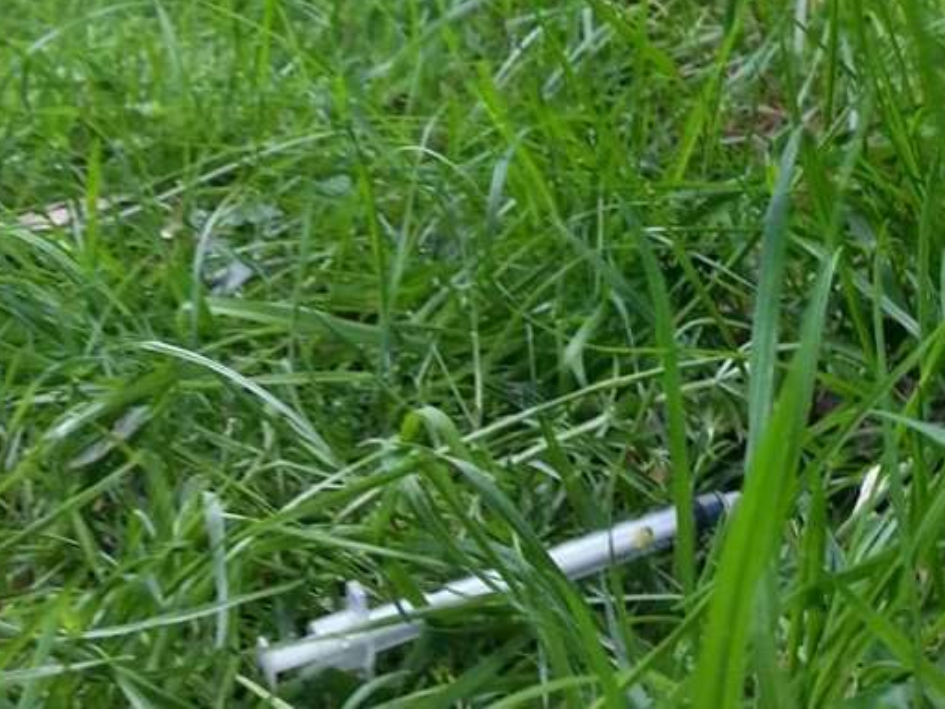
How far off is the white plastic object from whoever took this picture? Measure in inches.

25.1

